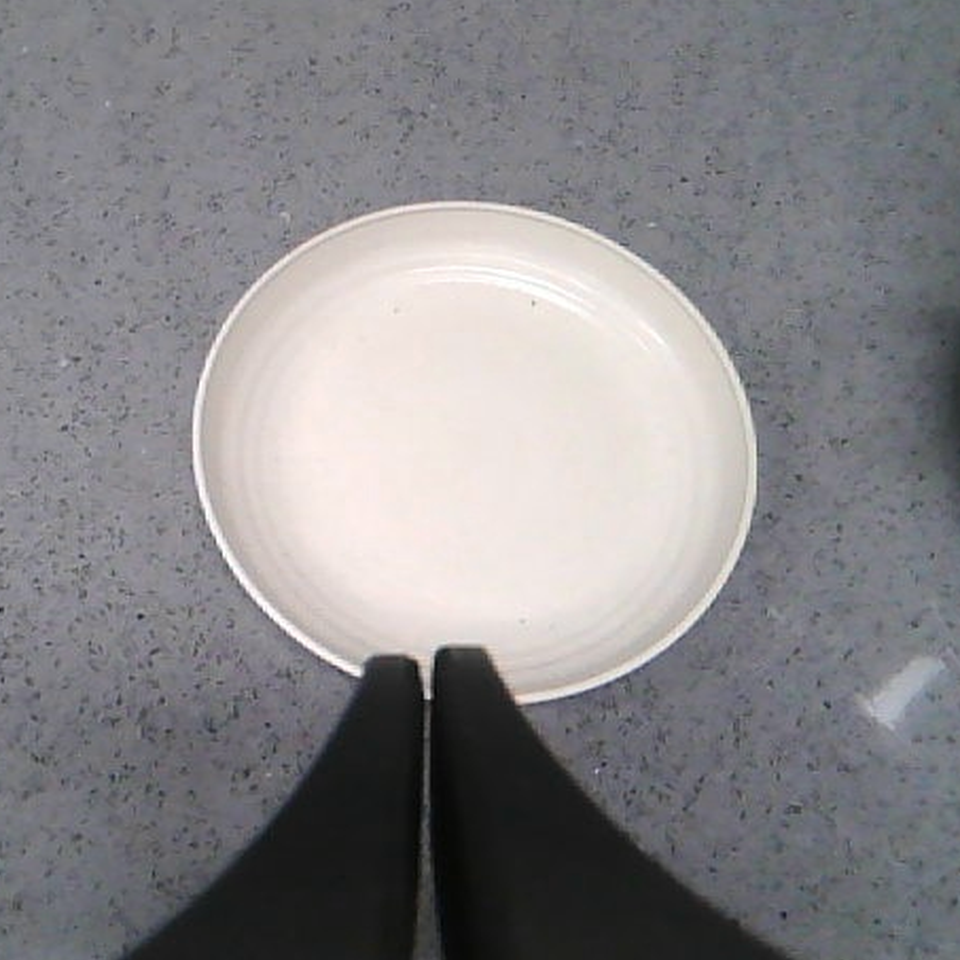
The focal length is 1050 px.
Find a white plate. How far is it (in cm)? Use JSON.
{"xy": [473, 429], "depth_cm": 38.6}
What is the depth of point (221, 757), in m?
0.339
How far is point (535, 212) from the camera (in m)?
0.409
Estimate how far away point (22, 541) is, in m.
0.368
